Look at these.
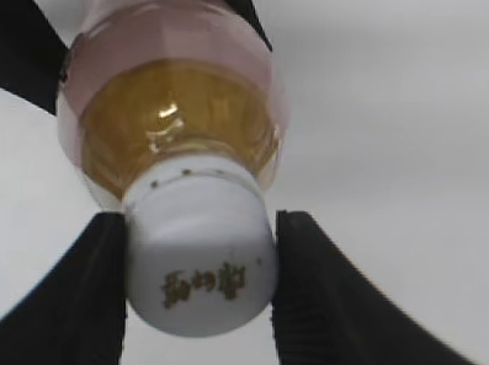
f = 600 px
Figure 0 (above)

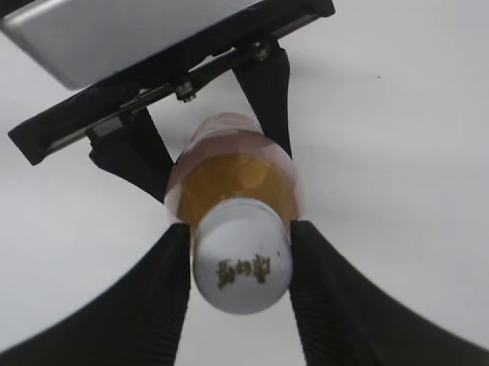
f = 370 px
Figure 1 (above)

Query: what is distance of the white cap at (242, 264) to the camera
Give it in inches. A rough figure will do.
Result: About 4 in
